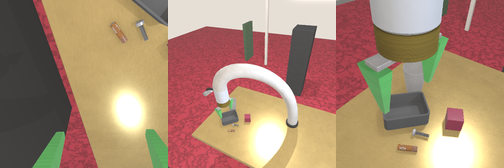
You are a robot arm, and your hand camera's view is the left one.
the bolt lateral offset from the fingertips	right 8.7cm
distance camera to the battery	32.9cm
the battery left or right of hand	right
the bolt axial distance ahead of gripper	24.2cm
